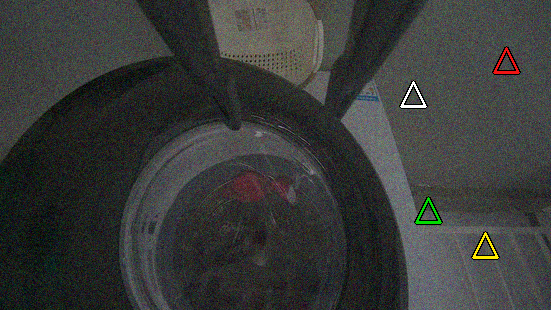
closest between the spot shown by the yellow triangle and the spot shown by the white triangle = spot shown by the white triangle
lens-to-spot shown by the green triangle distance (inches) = 48.6
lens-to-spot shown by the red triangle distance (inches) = 20.3
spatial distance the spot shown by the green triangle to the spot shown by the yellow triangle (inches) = 11.9
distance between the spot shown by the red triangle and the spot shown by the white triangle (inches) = 8.9
